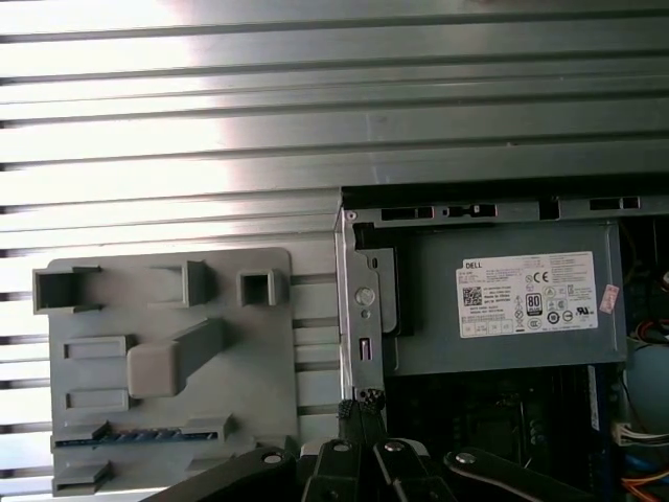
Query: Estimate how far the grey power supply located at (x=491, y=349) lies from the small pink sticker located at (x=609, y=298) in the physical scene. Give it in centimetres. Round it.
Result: Around 7 cm.
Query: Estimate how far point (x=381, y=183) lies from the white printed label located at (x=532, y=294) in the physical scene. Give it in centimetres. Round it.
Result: Around 19 cm.
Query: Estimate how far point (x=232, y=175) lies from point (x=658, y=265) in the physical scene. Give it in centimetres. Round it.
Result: Around 36 cm.
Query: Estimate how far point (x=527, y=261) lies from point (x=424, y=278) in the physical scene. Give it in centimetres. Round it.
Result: Around 6 cm.
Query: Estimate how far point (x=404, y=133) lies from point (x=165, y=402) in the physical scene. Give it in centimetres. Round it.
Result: Around 33 cm.
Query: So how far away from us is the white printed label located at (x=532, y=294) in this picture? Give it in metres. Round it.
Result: It's about 0.23 m away.
